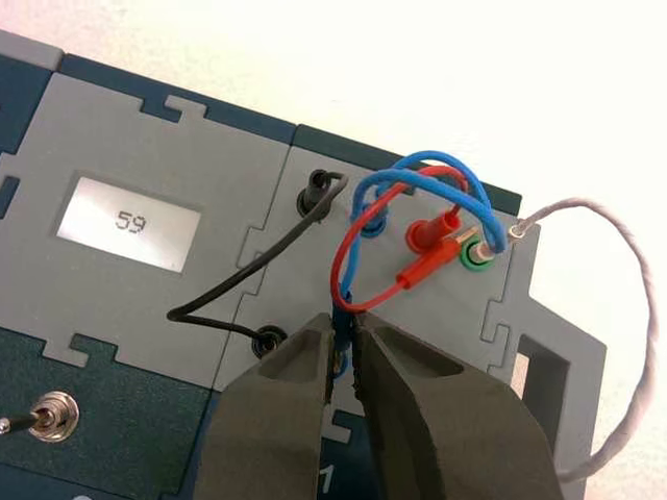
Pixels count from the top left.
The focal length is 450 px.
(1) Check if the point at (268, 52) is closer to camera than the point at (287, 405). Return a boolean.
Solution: false
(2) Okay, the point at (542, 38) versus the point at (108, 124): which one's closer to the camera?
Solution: the point at (108, 124)
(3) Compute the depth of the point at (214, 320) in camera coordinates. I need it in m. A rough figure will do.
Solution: 0.17 m
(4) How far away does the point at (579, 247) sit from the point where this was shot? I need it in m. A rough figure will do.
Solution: 0.28 m
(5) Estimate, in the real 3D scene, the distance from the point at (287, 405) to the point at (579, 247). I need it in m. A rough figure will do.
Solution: 0.26 m
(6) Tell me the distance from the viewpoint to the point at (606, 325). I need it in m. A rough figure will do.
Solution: 0.27 m
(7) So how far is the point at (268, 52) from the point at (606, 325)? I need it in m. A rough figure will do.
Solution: 0.27 m
